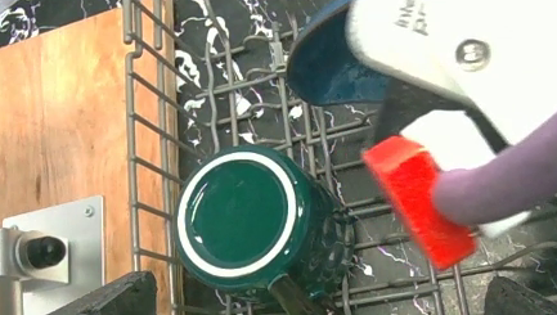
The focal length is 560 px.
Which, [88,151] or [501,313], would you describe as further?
[88,151]

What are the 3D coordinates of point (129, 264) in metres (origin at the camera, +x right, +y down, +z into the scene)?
(-0.108, 0.079, 0.412)

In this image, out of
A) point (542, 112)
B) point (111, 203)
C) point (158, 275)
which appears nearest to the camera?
point (542, 112)

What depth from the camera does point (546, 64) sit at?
0.075 m

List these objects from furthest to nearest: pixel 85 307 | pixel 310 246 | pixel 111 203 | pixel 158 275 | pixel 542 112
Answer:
1. pixel 111 203
2. pixel 158 275
3. pixel 310 246
4. pixel 85 307
5. pixel 542 112

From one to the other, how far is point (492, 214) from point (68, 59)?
0.494m

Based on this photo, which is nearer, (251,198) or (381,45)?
(381,45)

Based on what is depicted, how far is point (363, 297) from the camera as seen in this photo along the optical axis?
0.348m

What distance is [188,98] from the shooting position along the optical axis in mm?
461

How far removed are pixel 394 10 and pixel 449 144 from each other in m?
0.021

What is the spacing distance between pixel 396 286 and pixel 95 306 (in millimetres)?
259

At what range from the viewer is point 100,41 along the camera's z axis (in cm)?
50.0

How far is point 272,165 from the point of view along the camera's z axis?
0.973 ft

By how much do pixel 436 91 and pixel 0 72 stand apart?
0.535 m

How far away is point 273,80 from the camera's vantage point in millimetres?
433

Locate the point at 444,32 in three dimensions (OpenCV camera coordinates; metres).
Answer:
(0.024, -0.018, 0.081)

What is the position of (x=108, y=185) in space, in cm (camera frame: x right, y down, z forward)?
(-13.0, 2.3, 44.5)

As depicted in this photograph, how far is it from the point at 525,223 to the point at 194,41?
0.975 feet

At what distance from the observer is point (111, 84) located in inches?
18.90

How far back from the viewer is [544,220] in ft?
1.059

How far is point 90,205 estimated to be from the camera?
44.3 centimetres

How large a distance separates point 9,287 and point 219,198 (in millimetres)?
177
